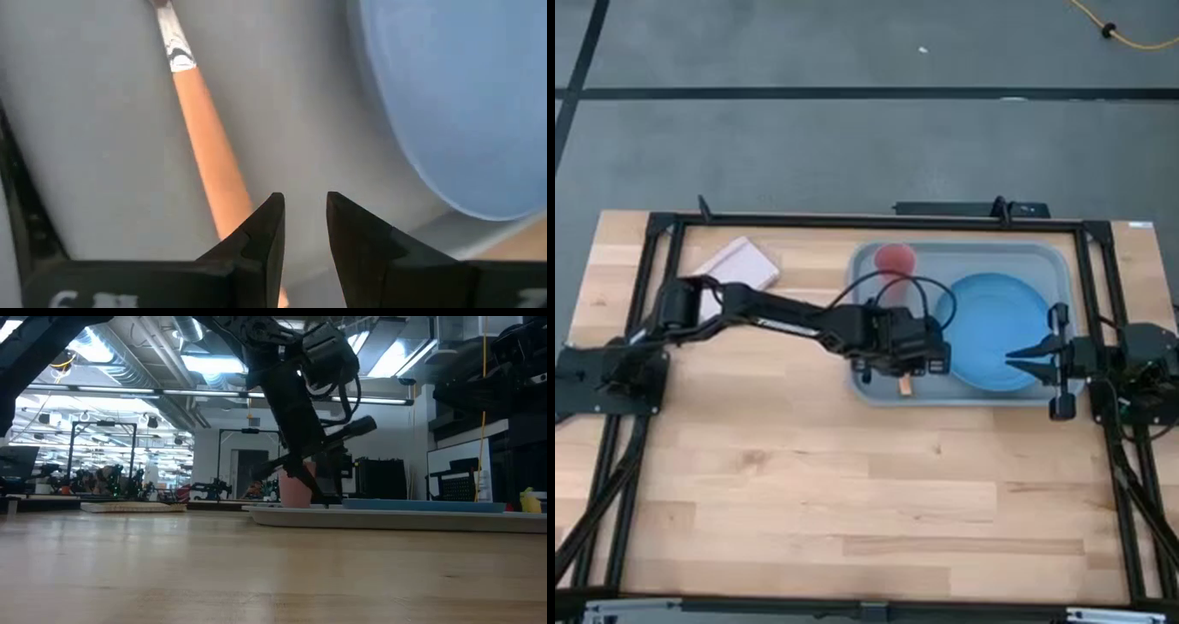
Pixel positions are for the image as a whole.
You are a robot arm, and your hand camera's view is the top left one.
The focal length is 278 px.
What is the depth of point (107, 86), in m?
0.081
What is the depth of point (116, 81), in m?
0.082
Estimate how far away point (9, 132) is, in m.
0.074
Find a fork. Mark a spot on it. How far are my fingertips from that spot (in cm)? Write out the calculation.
Where the fingertips would meet: pixel (301, 205), depth ≈ 11.0 cm
Fork: pixel (205, 140), depth ≈ 9.3 cm
Forward = object depth − fingertip depth = 9.3 − 11.0 = -1.7 cm
Right of the fingertips ≈ -3.4 cm
Down from the fingertips ≈ -2.5 cm
Straight-line distance = √(forward² + right² + down²) = √((-1.7)² + (-3.4)² + (-2.5)²) = 4.5 cm
